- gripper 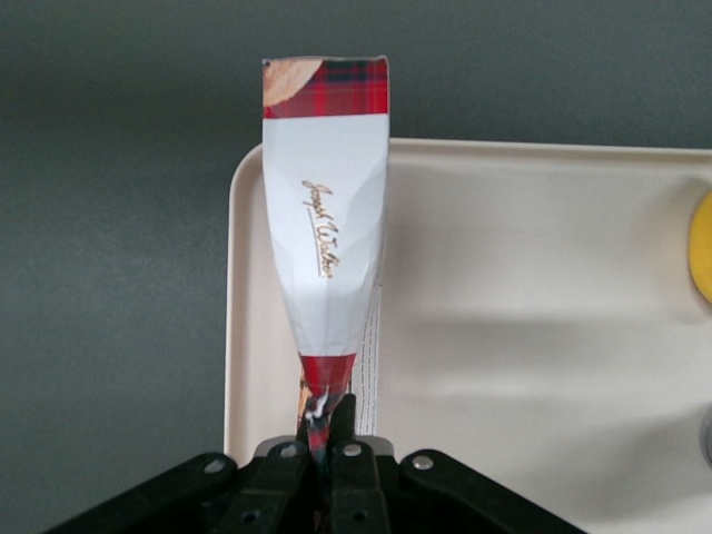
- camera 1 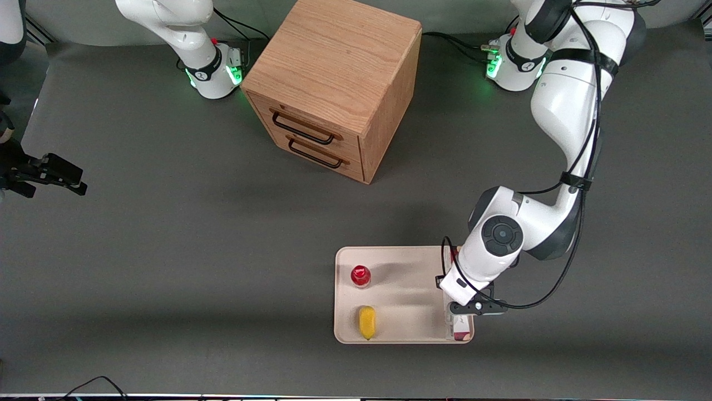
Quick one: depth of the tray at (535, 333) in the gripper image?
Roughly 251 mm from the viewpoint.

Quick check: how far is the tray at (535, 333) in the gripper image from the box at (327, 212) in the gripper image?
Around 181 mm, point to point.

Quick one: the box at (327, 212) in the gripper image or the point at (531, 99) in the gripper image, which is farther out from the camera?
I'd go with the point at (531, 99) in the gripper image.

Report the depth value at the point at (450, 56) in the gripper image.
Approximately 257 mm.

